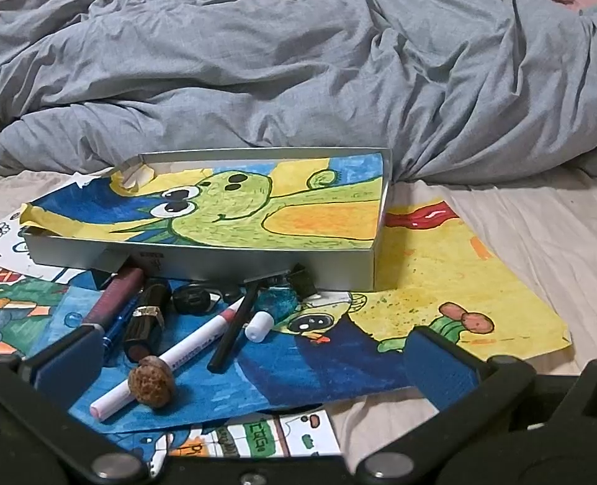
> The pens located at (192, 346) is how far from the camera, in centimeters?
It's 29.3 cm away.
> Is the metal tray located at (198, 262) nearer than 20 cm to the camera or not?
No
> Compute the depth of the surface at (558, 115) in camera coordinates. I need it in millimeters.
Estimated at 459 mm.
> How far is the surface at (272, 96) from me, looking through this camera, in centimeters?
Around 61.4 cm.
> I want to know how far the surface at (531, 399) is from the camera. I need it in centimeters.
That's 8.1 cm.
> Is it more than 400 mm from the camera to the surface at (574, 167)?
Yes
